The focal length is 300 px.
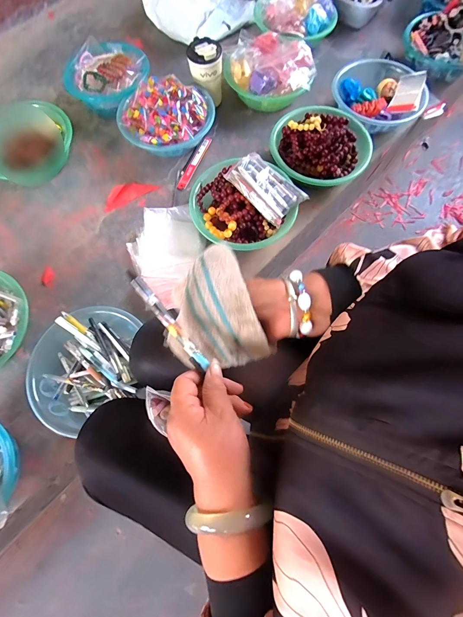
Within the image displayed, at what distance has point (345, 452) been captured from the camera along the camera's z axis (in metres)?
0.199

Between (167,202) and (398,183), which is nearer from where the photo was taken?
(167,202)

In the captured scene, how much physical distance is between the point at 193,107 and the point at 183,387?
734 millimetres

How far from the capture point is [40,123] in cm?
76.1

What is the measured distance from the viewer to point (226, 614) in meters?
0.224

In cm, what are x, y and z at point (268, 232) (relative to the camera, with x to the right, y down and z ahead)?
(8.4, -16.9, 68.1)

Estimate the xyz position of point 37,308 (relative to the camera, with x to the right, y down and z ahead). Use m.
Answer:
(-0.429, 0.000, 0.673)

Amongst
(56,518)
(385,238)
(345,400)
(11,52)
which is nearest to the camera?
(345,400)

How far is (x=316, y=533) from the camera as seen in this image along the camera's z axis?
0.191 metres

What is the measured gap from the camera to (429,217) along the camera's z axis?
953 millimetres

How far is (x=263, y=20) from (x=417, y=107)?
0.535 meters

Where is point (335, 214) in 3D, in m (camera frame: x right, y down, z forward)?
(0.311, -0.281, 0.911)

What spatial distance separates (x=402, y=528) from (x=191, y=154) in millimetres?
867

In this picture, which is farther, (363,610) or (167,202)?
(167,202)

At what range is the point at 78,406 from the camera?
1.917ft

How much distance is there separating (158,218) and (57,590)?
85.2 centimetres

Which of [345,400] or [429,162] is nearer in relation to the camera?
[345,400]

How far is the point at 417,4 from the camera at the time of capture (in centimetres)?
94.9

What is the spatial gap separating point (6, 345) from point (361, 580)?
0.640 m

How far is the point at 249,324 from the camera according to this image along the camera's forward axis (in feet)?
0.995

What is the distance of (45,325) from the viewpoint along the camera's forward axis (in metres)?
0.666

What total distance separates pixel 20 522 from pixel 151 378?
56.3 cm

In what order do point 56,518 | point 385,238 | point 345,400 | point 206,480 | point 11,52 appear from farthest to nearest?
point 11,52, point 385,238, point 56,518, point 206,480, point 345,400
